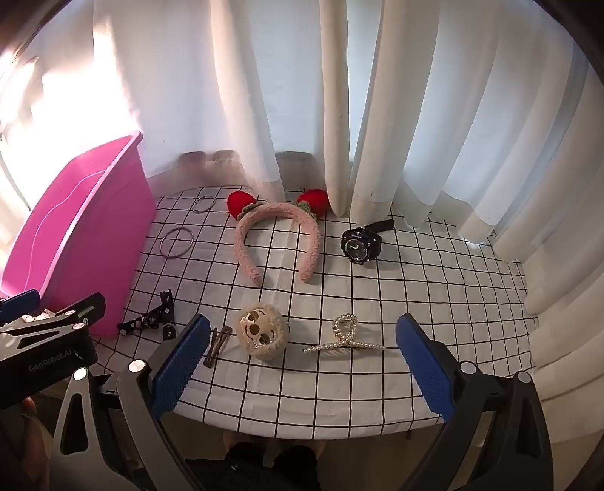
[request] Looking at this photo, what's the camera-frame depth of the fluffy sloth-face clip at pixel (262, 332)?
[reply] 0.275 m
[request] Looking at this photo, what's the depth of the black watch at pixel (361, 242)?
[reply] 0.352 m
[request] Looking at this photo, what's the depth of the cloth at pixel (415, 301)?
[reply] 0.351 m
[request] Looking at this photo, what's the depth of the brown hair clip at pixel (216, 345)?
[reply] 0.297 m
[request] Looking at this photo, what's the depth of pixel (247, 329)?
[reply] 0.277 m
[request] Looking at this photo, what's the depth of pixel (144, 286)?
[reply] 0.340 m
